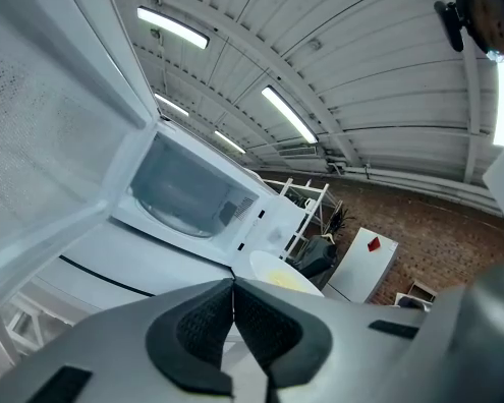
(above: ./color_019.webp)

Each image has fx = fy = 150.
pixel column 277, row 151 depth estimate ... 12.7 ft.
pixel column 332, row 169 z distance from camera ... 10.2 ft.
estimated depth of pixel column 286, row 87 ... 7.0 ft.
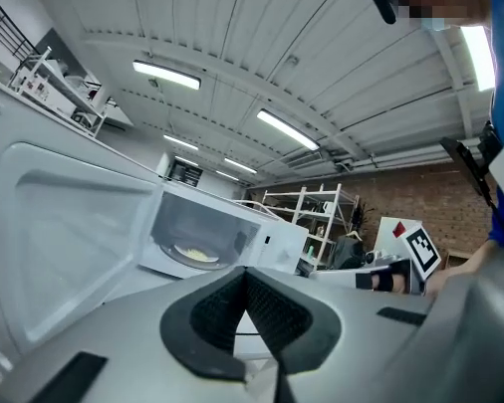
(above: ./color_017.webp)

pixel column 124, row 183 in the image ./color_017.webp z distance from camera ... 0.5 ft.
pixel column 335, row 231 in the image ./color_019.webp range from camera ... 7.8 ft.
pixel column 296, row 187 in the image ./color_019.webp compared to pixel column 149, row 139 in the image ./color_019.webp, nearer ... Pixel column 149, row 139 in the image ./color_019.webp.
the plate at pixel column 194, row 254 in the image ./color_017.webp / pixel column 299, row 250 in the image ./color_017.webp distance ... 1.0 ft.
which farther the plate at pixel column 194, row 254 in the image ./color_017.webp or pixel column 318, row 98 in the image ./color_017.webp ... Pixel column 318, row 98 in the image ./color_017.webp.
